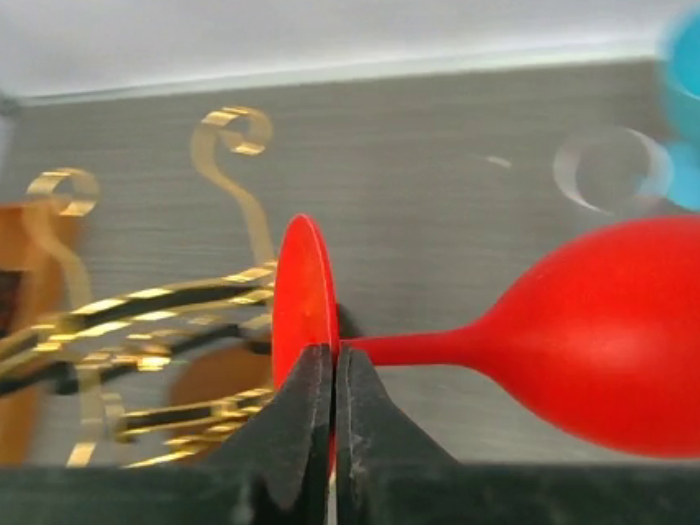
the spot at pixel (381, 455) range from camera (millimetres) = 84
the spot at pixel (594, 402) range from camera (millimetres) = 178
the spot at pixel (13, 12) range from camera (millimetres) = 765
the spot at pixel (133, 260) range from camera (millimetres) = 757
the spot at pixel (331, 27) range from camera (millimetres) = 691
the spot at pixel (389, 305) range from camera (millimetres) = 618
